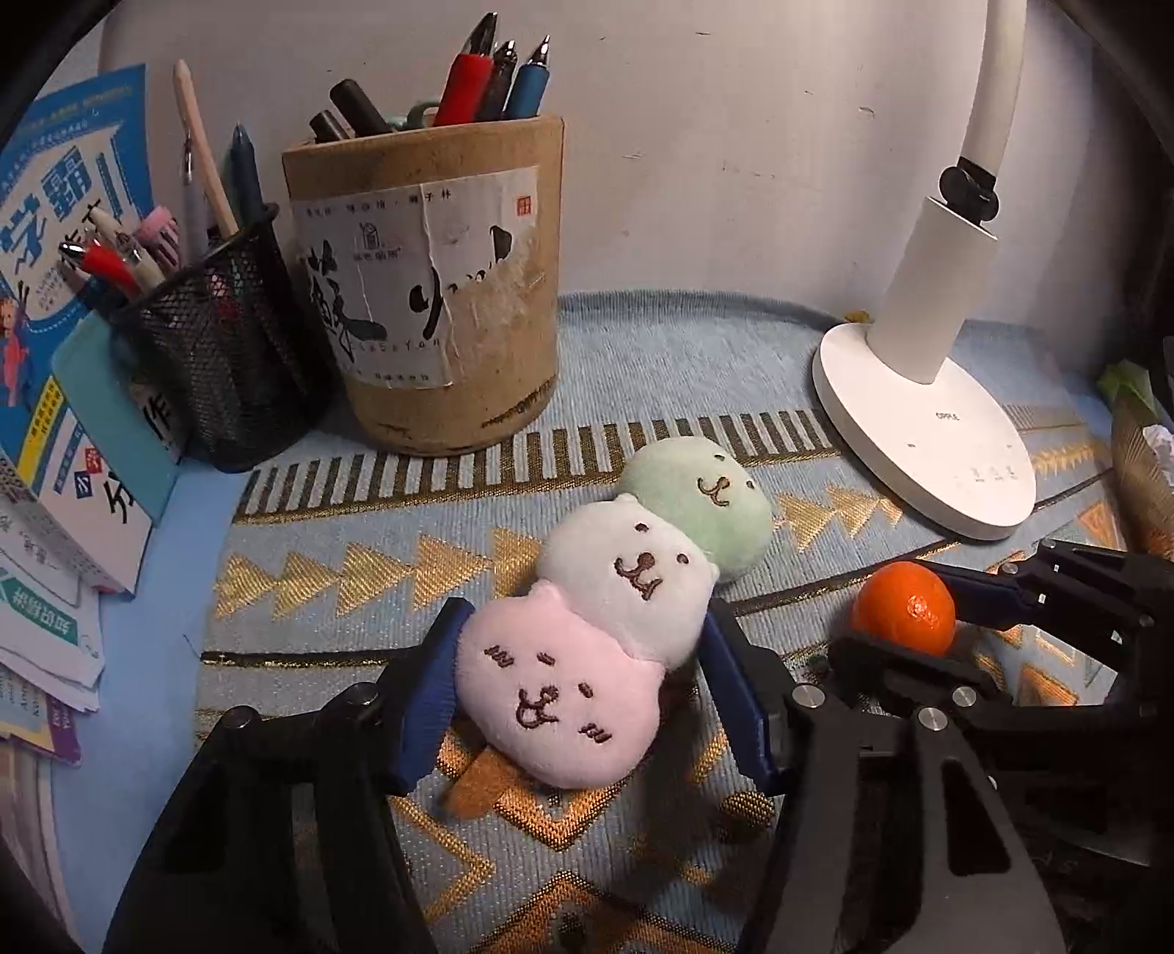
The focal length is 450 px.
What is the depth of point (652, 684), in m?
0.100
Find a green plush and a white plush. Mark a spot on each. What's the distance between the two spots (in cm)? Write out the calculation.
Green plush: pixel (690, 481), depth ≈ 12.8 cm
White plush: pixel (621, 564), depth ≈ 10.9 cm
Offset across the image ≈ 3.0 cm
Depth offset = 12.8 − 10.9 = 1.9 cm
Straight-line distance = √(offset across the image² + depth offset²) = √(3.0² + 1.9²) = 3.6 cm
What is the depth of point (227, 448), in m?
0.162
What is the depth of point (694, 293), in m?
0.234
